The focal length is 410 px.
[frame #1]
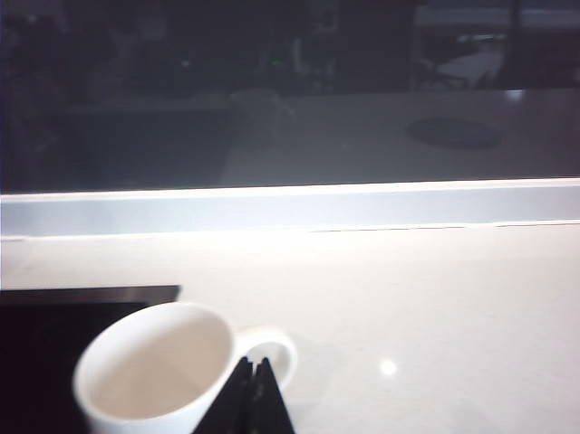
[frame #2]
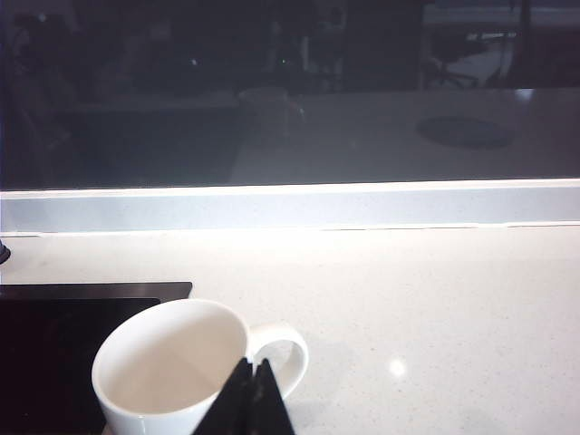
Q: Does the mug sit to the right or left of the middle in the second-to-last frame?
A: Left
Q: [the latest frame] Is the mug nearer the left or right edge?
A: Left
